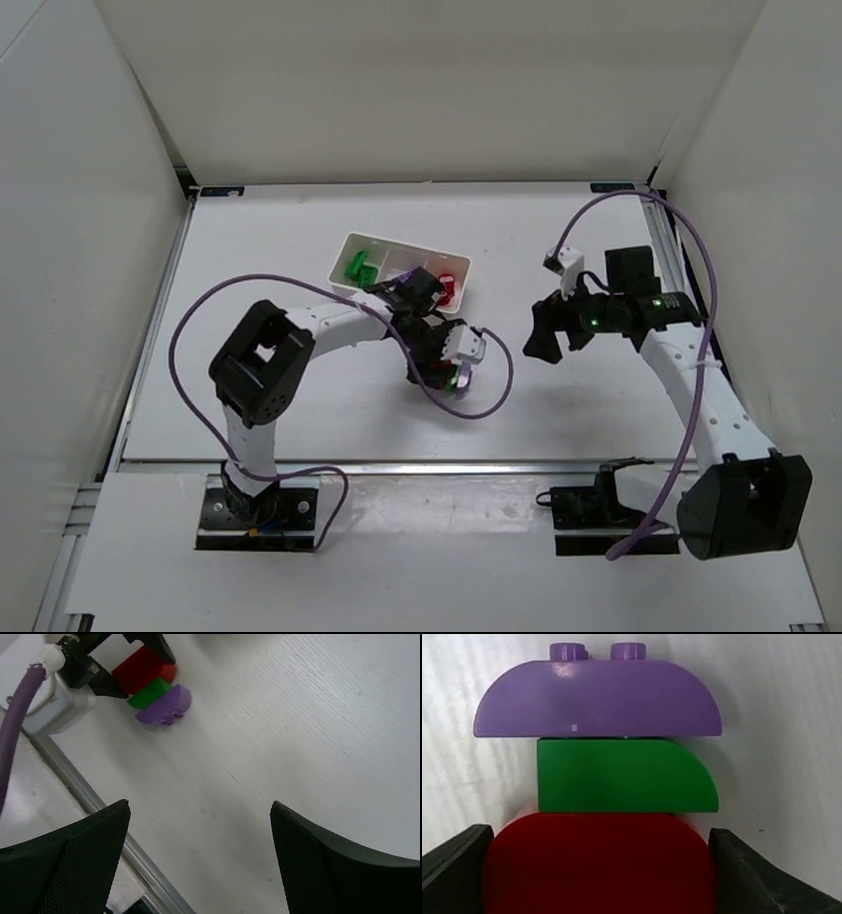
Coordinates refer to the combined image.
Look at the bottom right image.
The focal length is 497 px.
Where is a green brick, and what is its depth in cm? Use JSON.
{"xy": [625, 777], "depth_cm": 12.9}
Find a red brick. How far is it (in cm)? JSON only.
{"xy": [599, 899], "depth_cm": 13.3}
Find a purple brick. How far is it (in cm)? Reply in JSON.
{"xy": [599, 701], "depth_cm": 12.6}
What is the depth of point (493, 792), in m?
0.164
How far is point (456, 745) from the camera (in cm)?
16.1
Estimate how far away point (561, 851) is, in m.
0.131
